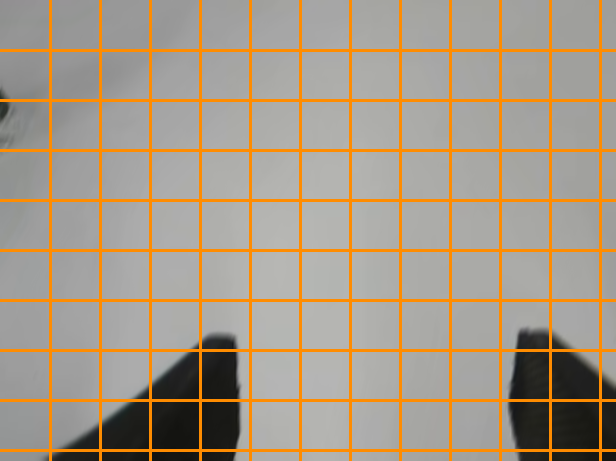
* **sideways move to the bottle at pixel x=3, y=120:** 27 cm left
